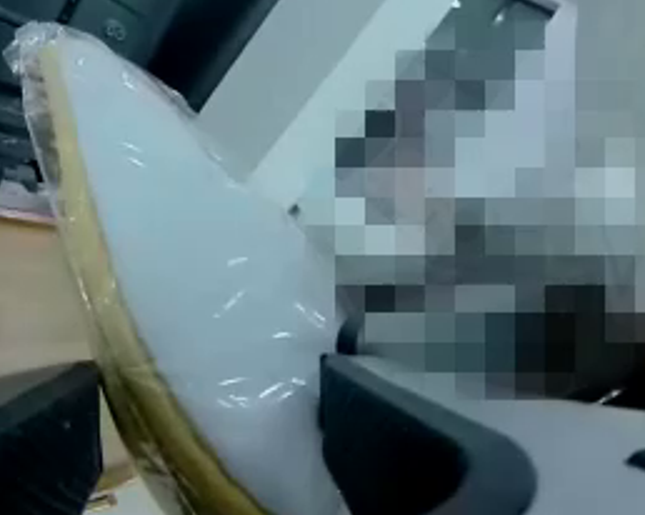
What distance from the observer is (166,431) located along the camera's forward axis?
8.4cm

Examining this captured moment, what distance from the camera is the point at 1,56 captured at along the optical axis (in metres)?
0.460

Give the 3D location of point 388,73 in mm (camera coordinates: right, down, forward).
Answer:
(156, -382, 758)

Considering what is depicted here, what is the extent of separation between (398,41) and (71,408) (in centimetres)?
81.9

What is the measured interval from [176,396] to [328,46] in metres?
0.710

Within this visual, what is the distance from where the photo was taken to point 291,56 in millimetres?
684

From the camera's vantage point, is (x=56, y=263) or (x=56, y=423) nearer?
(x=56, y=423)

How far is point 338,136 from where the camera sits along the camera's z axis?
0.806 metres

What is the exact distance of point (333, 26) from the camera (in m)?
0.644

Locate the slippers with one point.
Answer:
(196, 286)

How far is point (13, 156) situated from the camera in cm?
61.6

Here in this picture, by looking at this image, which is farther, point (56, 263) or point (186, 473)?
point (56, 263)

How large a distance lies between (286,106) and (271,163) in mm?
118

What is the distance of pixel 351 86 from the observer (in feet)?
2.330

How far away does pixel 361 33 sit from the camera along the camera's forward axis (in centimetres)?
62.1

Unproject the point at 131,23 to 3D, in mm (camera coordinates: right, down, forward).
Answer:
(-384, -492, 621)

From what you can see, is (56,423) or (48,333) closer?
(56,423)

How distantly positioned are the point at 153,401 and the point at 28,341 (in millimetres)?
279
